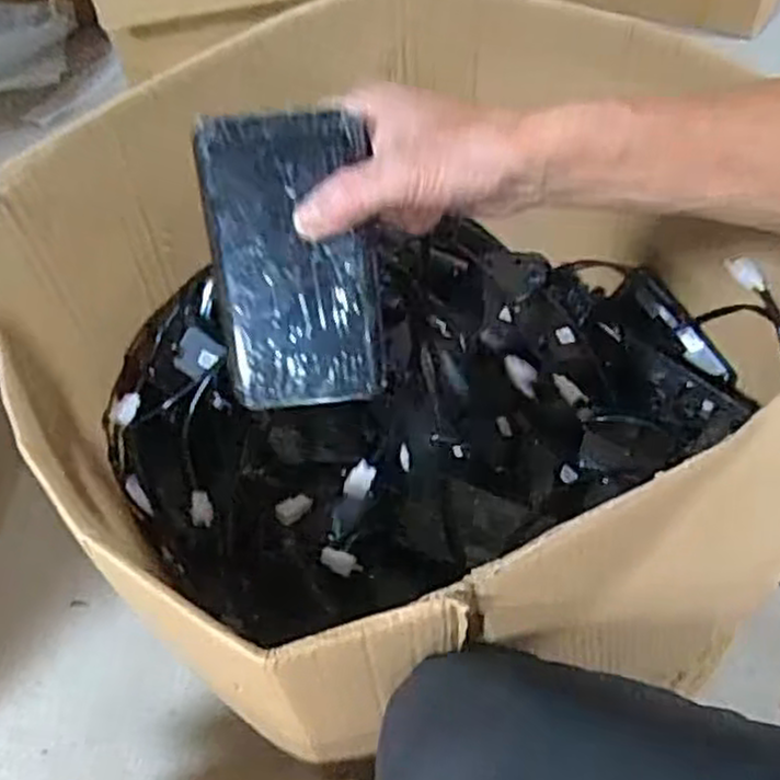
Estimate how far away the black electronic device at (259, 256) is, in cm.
46.0
